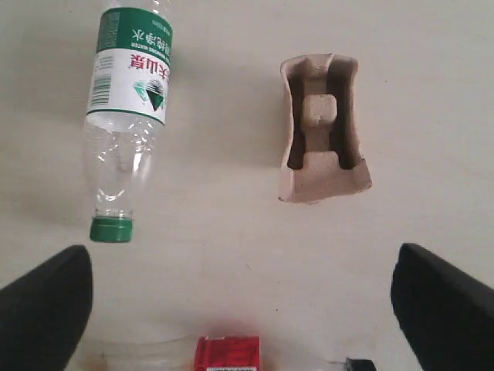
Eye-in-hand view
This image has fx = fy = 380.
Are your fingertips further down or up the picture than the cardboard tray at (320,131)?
down
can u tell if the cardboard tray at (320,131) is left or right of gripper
right
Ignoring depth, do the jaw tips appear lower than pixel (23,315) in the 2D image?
no
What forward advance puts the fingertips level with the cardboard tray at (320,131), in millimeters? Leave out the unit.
197
